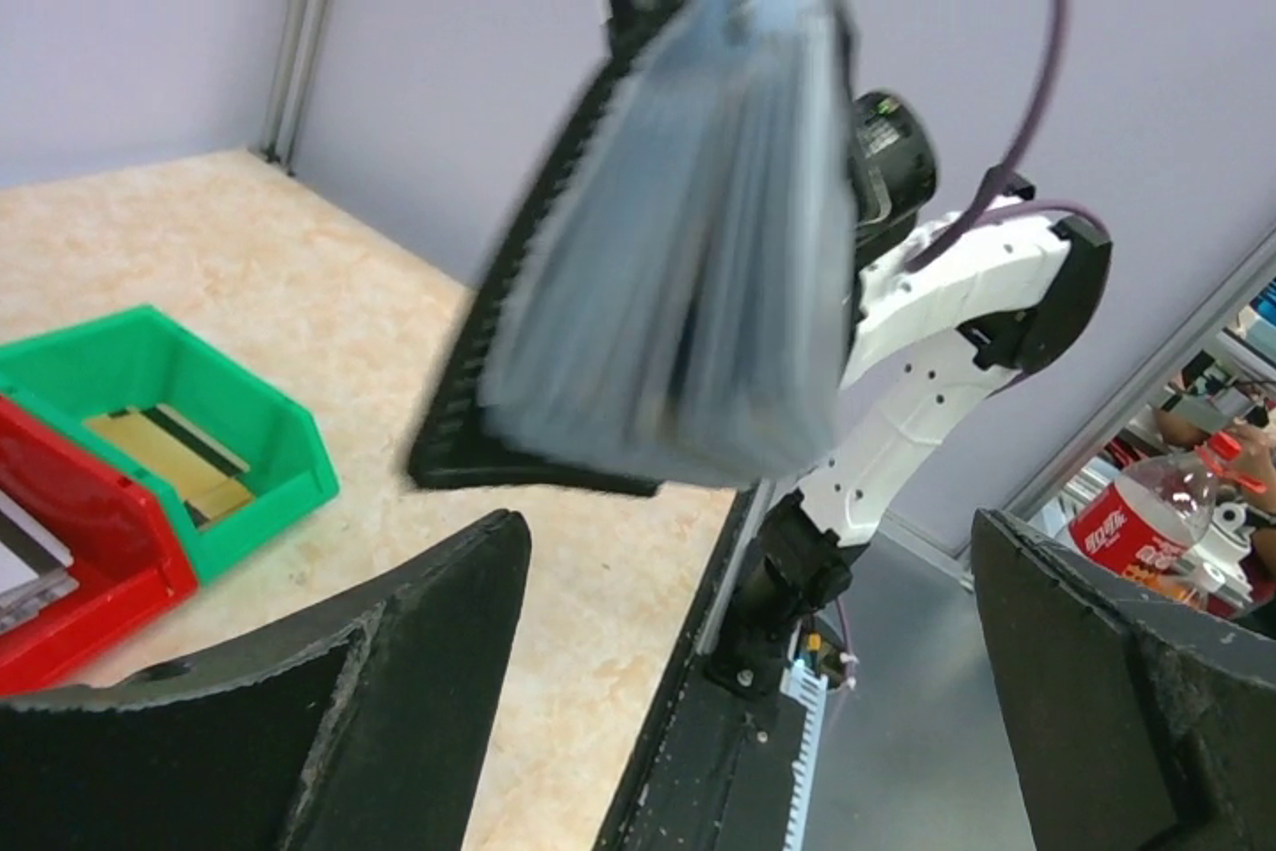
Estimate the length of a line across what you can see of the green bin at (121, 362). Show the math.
Actual size: about 18.4 cm
Edges: (68, 328), (287, 525)
Size in the image = sqrt((287 - 68)^2 + (525 - 328)^2) = 295 px
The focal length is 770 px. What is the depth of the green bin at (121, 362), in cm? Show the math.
Distance = focal length * actual size / size in the image = 770 * 18.4 / 295 = 48.0 cm
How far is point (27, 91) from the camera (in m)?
0.645
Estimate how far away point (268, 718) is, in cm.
6.9
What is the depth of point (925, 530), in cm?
100.5
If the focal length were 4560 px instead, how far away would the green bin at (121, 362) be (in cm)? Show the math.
Distance = focal length * actual size / size in the image = 4560 * 18.4 / 295 = 284.4 cm
